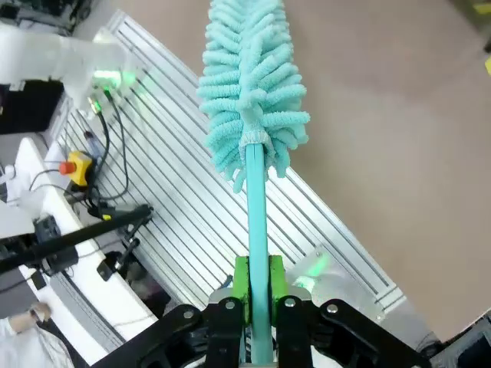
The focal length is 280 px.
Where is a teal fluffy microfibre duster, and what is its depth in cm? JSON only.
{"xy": [251, 90], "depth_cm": 14.1}
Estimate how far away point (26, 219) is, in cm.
57.0
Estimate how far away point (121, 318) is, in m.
0.65
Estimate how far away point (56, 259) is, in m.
0.61
